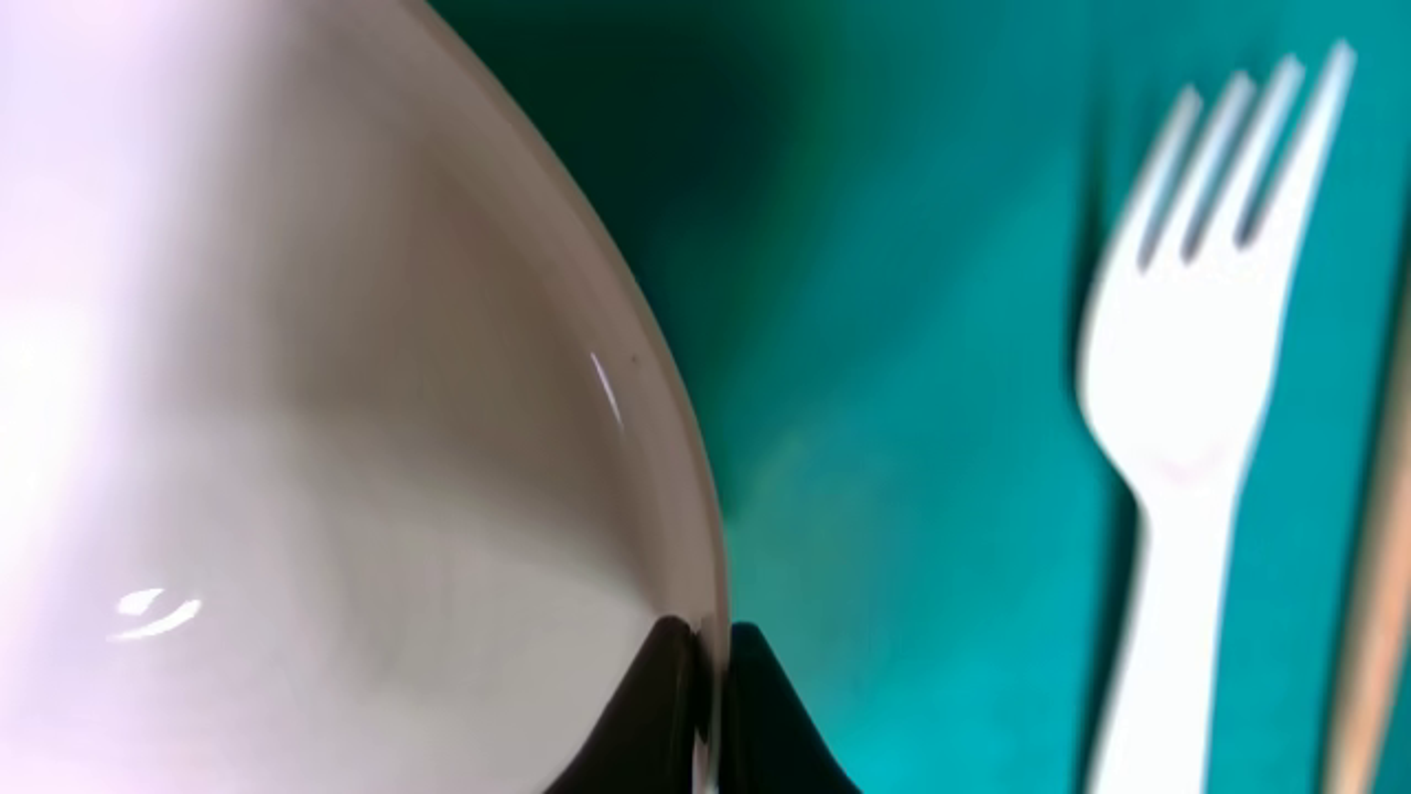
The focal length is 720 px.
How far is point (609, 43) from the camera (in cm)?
8.1
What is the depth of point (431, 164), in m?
0.090
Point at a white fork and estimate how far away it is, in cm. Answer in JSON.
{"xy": [1182, 323], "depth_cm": 9.1}
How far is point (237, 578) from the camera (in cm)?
11.2
